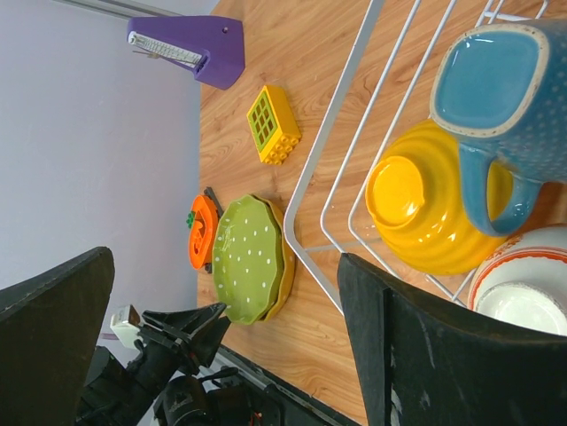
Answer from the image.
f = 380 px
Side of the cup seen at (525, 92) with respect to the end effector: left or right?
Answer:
Right
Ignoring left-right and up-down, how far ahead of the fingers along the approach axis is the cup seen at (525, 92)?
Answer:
6 cm
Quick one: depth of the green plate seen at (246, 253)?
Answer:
59 cm
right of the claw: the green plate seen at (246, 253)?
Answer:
Yep
